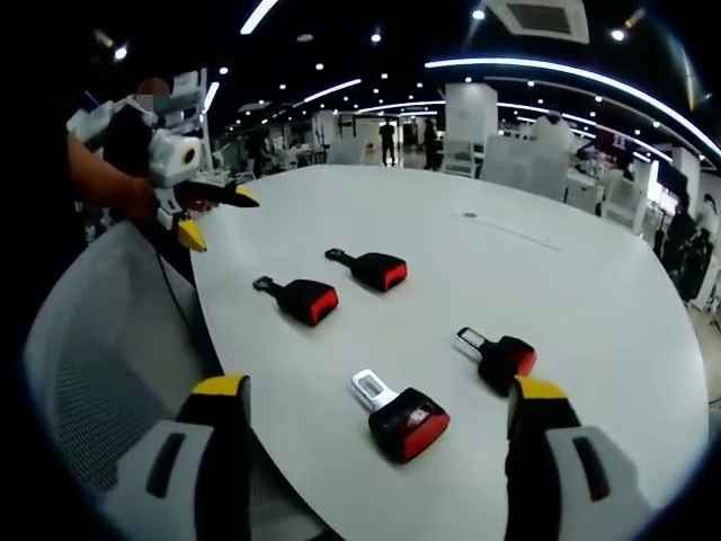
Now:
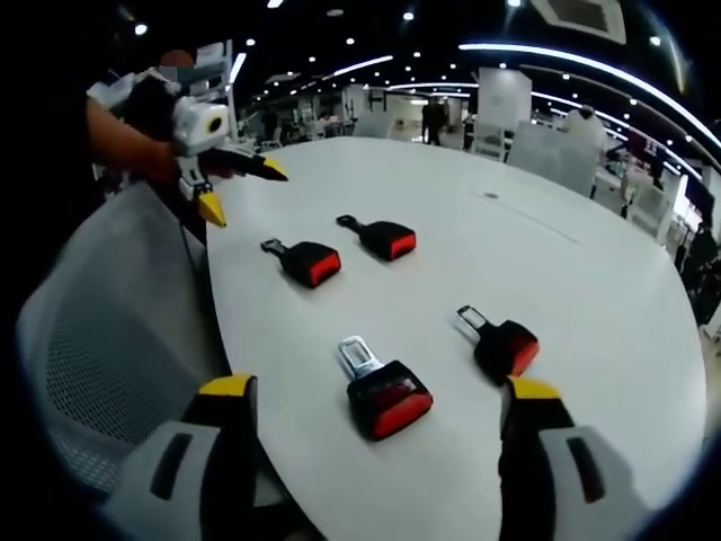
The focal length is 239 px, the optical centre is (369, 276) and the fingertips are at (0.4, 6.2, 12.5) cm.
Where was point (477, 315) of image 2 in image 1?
[475, 335]
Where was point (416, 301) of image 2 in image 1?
[415, 328]
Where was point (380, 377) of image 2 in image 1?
[397, 405]
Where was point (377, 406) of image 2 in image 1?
[401, 432]
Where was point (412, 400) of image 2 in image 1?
[432, 422]
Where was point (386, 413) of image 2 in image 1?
[410, 436]
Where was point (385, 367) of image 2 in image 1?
[401, 396]
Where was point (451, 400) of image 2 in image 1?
[462, 417]
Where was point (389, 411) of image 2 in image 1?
[412, 435]
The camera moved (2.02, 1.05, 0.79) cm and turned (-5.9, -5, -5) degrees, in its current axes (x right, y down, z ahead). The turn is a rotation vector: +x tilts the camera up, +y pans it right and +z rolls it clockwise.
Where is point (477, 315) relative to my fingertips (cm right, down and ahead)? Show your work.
Same point in image 1: (475, 335)
Lens distortion: too large to triangulate
Depth ≈ 21.8 cm
Right of the camera ≈ 10.7 cm
Down from the camera ≈ 3.8 cm
Offset = (right, down, depth) - fingertips = (10.7, 3.8, 21.8) - (0.4, 6.2, 12.5) = (10.3, -2.4, 9.3) cm
Between the fingers? no
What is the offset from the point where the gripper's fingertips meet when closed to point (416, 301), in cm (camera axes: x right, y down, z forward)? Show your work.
Same point in image 1: (415, 328)
Lens distortion: too large to triangulate
Depth ≈ 24.9 cm
Right of the camera = (x - centre x) · depth / focal length = (416 - 369) · 24.9 / 239 = 4.9 cm
Down from the camera = (y - centre y) · depth / focal length = (301 - 276) · 24.9 / 239 = 2.6 cm
Offset = (right, down, depth) - fingertips = (4.9, 2.6, 24.9) - (0.4, 6.2, 12.5) = (4.5, -3.6, 12.4) cm
Between the fingers? no
